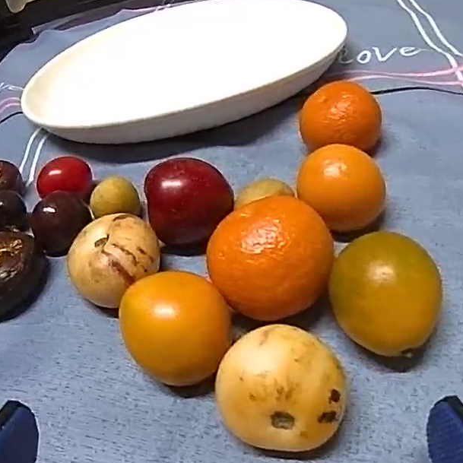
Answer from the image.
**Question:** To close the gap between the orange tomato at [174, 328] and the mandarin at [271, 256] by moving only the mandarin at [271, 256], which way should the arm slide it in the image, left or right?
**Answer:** left

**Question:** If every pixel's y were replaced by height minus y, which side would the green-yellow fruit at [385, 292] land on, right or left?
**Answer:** right

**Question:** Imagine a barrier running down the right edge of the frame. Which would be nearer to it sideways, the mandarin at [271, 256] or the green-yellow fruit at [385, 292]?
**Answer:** the green-yellow fruit

